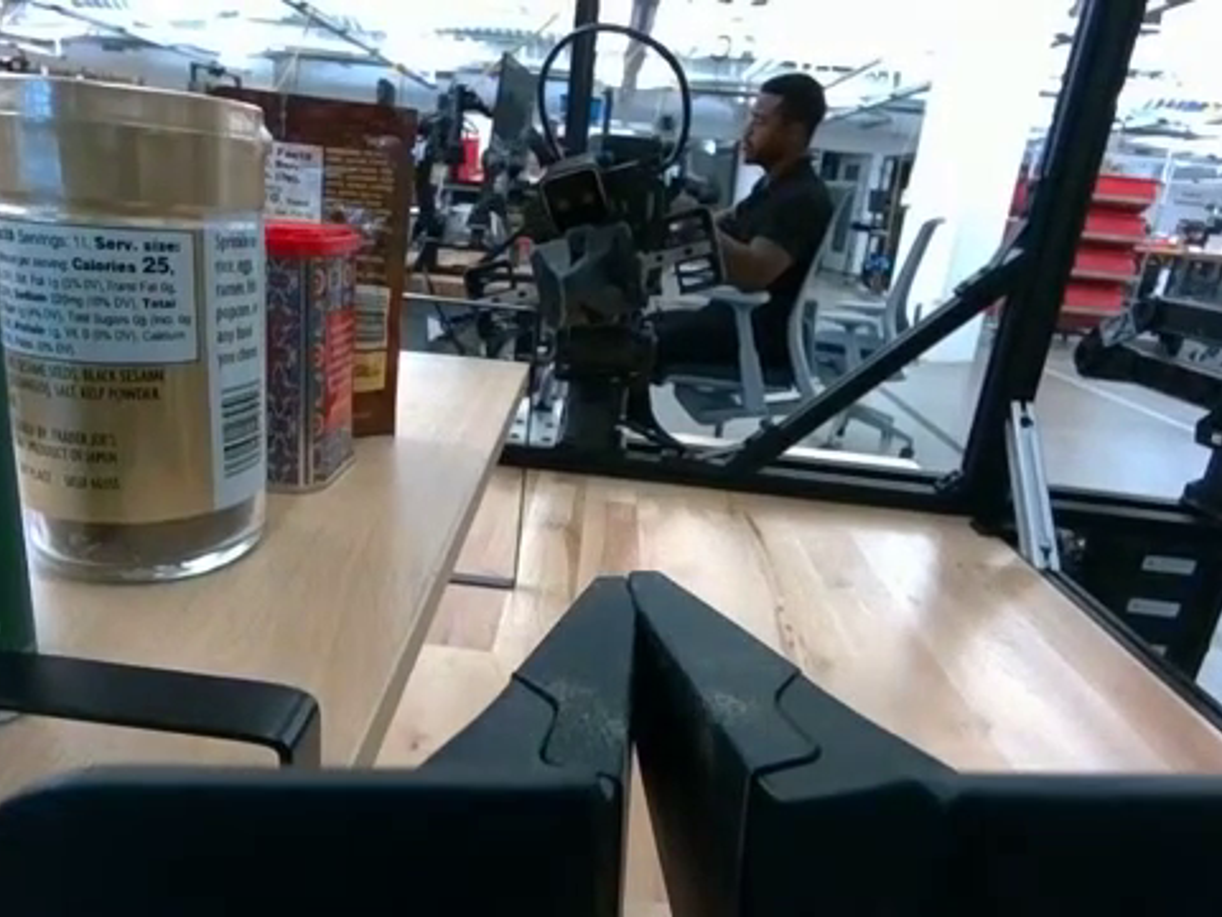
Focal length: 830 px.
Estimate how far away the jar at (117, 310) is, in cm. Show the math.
Real size ≈ 10.9 cm
Opposite edges: (116, 579), (119, 87)
Apparent size = √((119 − 116)² + (579 − 87)²) = 492 px
Distance from the camera = focal length × real size / apparent size = 830 × 10.9 / 492 = 18.4 cm
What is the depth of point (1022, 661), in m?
0.499
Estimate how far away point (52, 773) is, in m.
0.132
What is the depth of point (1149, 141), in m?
4.168
